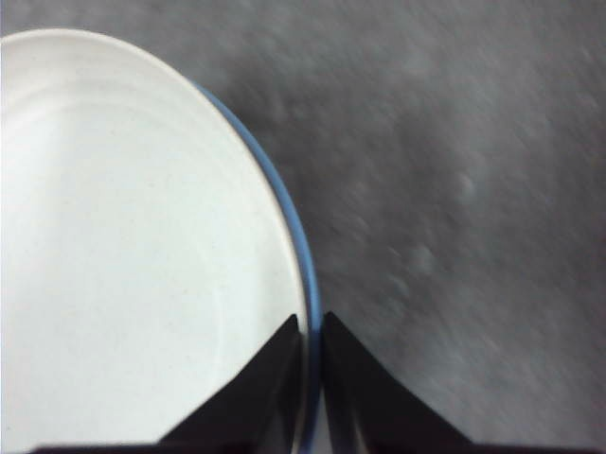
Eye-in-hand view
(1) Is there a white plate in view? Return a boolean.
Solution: true
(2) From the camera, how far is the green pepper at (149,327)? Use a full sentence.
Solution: This photo doesn't show any green pepper.
